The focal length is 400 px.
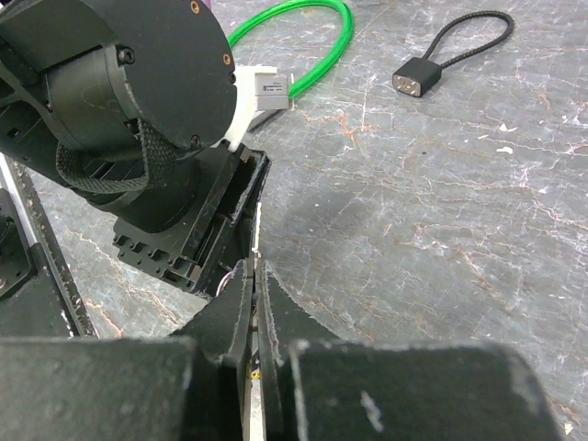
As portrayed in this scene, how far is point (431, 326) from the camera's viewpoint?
0.865ft

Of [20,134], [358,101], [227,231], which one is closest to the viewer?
[20,134]

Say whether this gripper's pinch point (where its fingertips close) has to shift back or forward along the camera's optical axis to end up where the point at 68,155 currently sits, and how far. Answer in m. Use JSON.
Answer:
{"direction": "forward", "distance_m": 0.021}

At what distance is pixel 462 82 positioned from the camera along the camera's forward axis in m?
0.385

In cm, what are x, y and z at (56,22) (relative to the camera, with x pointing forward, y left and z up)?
(11.3, 7.1, 6.0)

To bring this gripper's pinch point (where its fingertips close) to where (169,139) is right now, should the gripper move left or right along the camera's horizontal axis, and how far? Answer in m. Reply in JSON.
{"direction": "left", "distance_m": 0.027}

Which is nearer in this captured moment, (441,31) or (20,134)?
(20,134)

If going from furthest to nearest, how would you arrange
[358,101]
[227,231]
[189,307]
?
1. [358,101]
2. [189,307]
3. [227,231]

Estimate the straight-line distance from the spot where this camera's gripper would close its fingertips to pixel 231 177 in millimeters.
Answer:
100

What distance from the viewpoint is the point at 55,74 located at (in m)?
0.131

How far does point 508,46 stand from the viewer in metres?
0.396

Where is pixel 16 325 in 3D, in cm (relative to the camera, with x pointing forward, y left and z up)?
(35.8, 26.7, -10.2)

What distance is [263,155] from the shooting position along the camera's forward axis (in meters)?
0.253

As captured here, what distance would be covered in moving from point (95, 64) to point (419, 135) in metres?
0.298

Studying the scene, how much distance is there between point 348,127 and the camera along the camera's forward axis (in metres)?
0.393

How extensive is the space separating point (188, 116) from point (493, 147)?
27.9 centimetres

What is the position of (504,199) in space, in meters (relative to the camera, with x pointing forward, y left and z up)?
(0.302, -0.153, 0.015)

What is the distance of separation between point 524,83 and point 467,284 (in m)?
0.203

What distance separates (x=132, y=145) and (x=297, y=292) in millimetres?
194

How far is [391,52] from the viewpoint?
441mm

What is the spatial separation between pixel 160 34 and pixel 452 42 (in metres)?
0.383

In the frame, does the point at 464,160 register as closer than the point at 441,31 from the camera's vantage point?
Yes

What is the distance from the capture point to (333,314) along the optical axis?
0.286 m

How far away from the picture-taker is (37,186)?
50.0 centimetres

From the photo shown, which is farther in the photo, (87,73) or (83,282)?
(83,282)

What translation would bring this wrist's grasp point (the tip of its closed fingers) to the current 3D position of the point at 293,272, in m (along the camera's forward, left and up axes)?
(0.166, -0.014, -0.023)

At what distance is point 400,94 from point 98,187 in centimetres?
31.4
